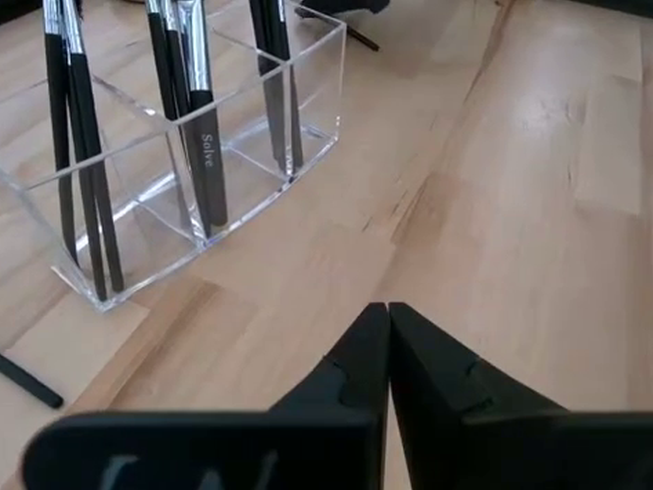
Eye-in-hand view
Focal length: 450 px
Operator: Depth-wise, which is further back, the spot at (580, 285) or the spot at (416, 166)? Tell me briefly.
Robot: That's the spot at (416, 166).
Operator: What's the distance from my viewpoint to the spot at (240, 381)? (in millimetres) Tell me briefly.
Robot: Around 194 millimetres.
Operator: What depth would a depth sensor at the camera report for the spot at (293, 37)? (in millimetres) Tell me briefly.
Robot: Roughly 401 millimetres.
Operator: What distance separates the spot at (541, 182) from the camera? (in millimetres) Tell me briefly.
Robot: I'd say 288 millimetres.
Operator: Which lies at the greater depth: the spot at (470, 286) or the spot at (131, 378)? Tell me briefly.
Robot: The spot at (470, 286) is the more distant one.
